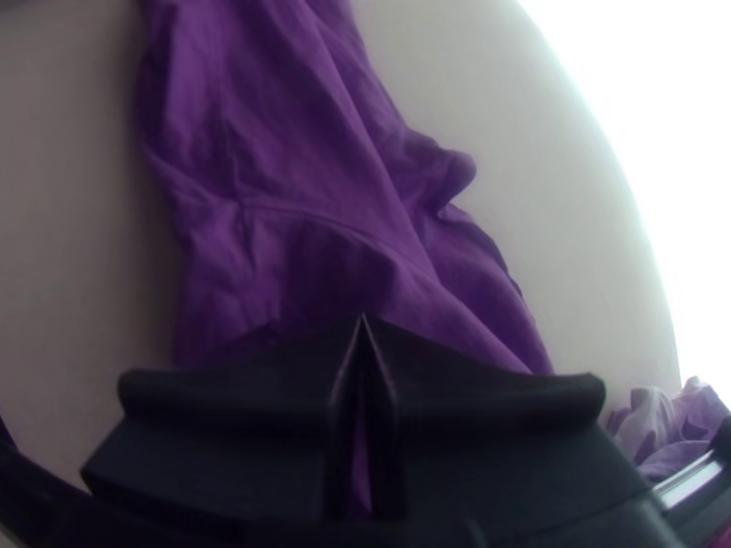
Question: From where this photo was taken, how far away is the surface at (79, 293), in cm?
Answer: 12.6

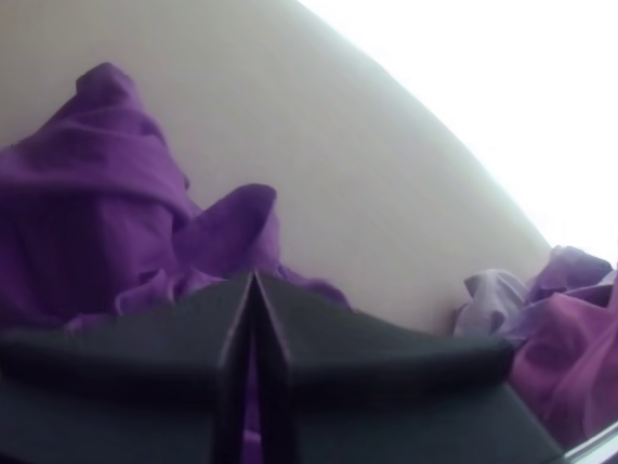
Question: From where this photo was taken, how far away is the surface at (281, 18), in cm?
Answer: 42.3

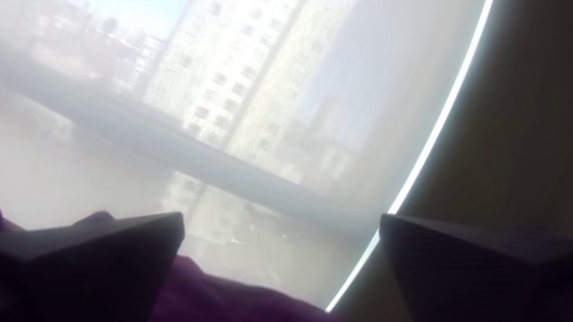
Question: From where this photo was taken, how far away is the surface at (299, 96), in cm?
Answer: 59.0

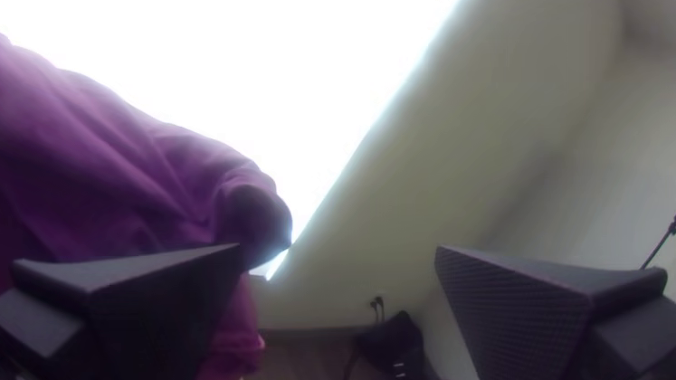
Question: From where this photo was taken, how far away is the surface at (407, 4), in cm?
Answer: 55.3

